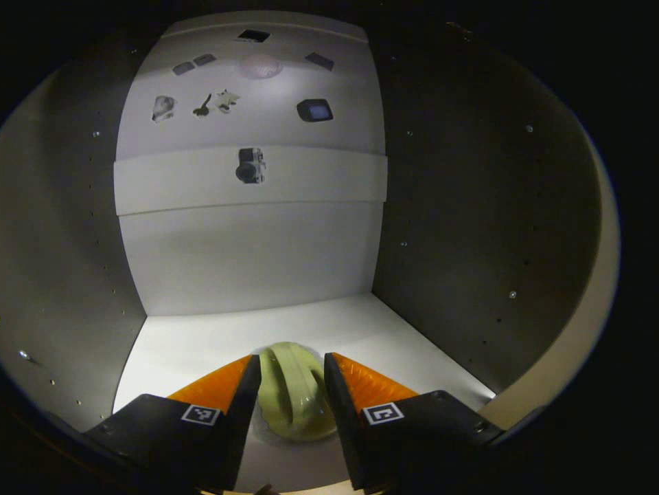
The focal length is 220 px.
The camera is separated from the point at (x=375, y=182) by 29.1 cm.
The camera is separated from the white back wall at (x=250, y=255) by 25.5 cm.
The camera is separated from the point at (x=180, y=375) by 14.6 cm.
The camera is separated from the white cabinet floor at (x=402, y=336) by 25.1 cm.
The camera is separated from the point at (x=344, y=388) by 9.3 cm.
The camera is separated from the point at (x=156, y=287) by 21.5 cm.
